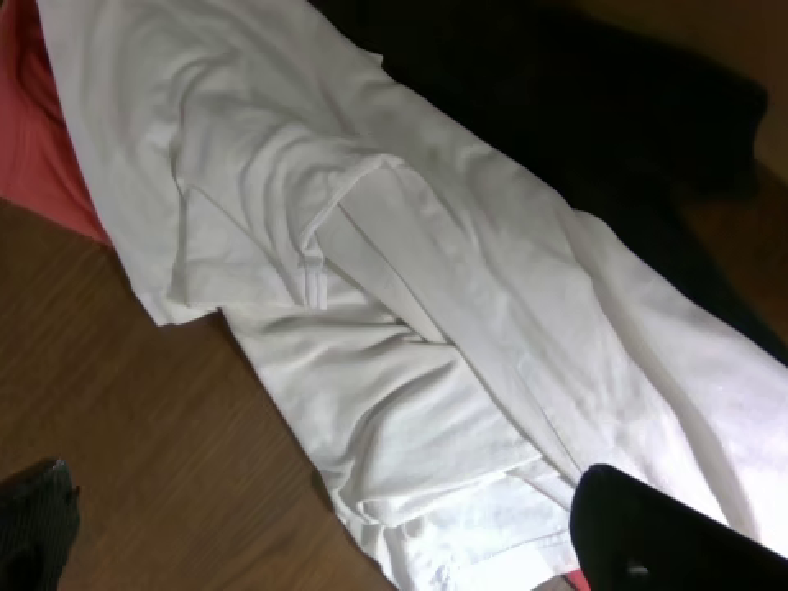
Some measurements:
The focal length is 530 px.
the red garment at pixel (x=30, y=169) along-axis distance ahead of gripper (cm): 21.7
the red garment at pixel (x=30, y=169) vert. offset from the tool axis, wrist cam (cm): 1.3 up
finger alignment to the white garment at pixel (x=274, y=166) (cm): 2.6 left, 1.7 up
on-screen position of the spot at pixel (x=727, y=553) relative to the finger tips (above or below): below
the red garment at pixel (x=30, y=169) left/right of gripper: left
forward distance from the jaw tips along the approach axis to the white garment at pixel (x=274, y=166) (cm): 20.5
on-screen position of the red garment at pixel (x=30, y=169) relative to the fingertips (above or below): above
